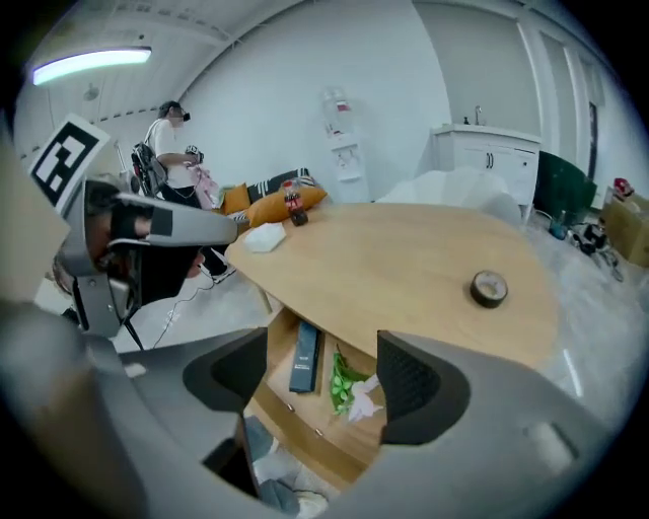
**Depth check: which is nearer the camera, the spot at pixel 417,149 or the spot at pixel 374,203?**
Pretty sure it's the spot at pixel 374,203.

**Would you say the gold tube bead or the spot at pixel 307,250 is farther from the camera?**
There isn't a gold tube bead in this view.

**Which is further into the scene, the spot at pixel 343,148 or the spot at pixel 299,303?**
The spot at pixel 343,148 is more distant.

